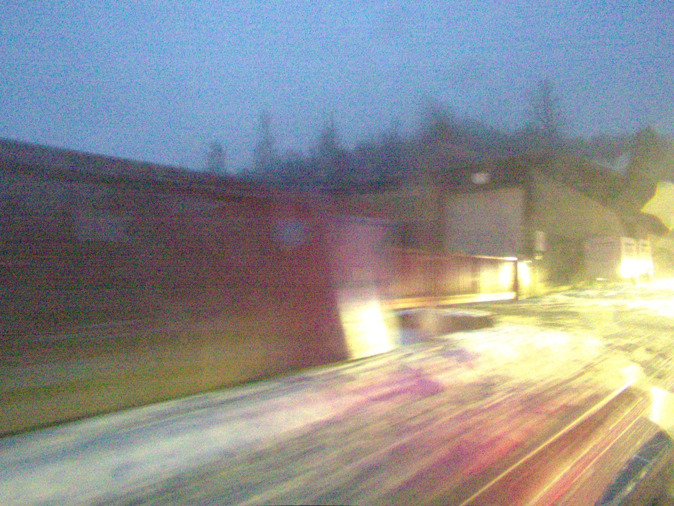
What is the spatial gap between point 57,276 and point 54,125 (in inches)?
43.3

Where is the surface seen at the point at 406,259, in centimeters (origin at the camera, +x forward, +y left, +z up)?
(1098, -179, -15)

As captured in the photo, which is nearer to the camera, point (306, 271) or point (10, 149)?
point (10, 149)

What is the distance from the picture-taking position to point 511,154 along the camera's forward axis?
59.1ft

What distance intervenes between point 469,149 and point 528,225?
1475 cm

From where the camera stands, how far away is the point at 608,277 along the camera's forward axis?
2086 centimetres

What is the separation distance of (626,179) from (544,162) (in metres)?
17.0

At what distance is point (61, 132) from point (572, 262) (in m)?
22.8

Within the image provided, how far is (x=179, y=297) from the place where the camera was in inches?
144

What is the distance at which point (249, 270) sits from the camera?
4.15m

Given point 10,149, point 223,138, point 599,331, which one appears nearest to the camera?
point 10,149

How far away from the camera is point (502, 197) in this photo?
1891cm

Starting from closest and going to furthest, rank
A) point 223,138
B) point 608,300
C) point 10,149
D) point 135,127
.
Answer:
point 10,149 → point 135,127 → point 223,138 → point 608,300

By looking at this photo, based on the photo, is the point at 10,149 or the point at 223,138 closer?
the point at 10,149

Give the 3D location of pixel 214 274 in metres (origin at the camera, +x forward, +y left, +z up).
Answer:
(3.89, 1.17, -0.20)

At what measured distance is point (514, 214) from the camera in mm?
18547

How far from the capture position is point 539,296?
16819mm

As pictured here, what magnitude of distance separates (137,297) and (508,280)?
1464cm

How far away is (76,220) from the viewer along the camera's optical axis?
3.06 metres

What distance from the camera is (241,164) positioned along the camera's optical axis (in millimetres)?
4057

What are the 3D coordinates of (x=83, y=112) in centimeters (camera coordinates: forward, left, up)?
(298, 188, 100)

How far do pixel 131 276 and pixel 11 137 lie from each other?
1.28 m

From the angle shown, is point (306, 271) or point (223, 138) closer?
point (223, 138)
